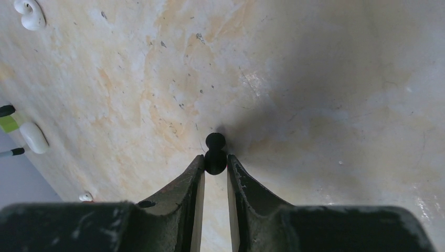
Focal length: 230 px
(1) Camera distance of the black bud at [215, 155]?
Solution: 14.3 cm.
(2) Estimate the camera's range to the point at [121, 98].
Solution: 19.8 cm.
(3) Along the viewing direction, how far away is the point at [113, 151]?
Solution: 26.9 cm.
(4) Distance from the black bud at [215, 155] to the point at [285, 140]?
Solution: 4.4 cm.
